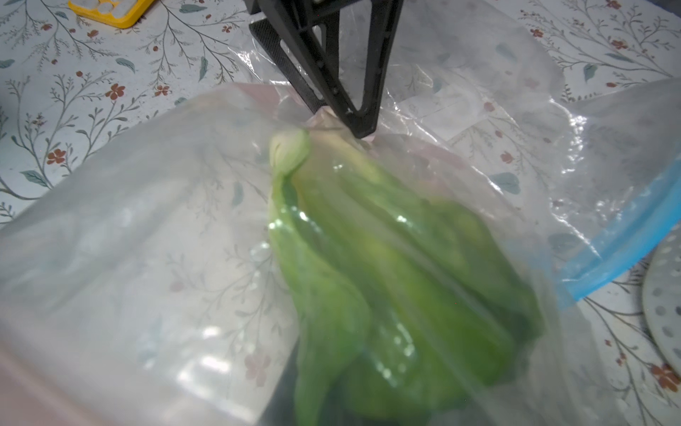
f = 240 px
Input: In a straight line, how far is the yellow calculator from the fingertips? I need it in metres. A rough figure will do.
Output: 0.40 meters
